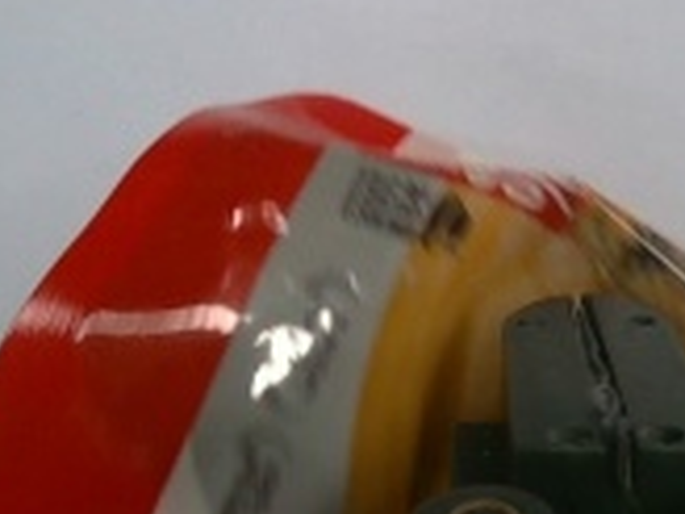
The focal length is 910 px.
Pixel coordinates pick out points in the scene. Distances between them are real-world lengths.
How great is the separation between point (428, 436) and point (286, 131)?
37 mm

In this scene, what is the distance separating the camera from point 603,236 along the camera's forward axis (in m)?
0.108

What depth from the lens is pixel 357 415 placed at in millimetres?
95

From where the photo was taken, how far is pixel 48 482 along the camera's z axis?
0.387 feet

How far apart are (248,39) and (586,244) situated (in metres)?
0.076

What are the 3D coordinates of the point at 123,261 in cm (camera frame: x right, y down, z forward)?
(-2.2, 0.1, 10.0)

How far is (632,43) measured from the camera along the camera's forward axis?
0.145 m

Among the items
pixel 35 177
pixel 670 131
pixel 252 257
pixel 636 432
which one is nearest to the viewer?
pixel 636 432

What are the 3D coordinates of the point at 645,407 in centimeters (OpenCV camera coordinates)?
(2.8, 1.4, 7.9)

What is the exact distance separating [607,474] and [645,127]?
3.10 inches

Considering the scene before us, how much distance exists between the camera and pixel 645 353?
88 mm

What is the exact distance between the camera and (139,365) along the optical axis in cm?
9.6

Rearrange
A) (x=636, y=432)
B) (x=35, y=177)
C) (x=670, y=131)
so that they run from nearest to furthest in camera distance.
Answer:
(x=636, y=432) < (x=670, y=131) < (x=35, y=177)

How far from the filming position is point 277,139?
10.2cm

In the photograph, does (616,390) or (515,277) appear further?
(515,277)

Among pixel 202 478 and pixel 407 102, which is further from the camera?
pixel 407 102

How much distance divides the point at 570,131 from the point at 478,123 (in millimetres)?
15

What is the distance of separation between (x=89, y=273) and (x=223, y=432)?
0.022 m

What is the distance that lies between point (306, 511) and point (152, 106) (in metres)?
0.086

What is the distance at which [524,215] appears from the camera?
0.349 feet

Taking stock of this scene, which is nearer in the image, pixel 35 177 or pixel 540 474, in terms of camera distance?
pixel 540 474

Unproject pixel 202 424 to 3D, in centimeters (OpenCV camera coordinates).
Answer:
(-1.5, 1.8, 10.3)

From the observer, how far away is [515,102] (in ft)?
0.476
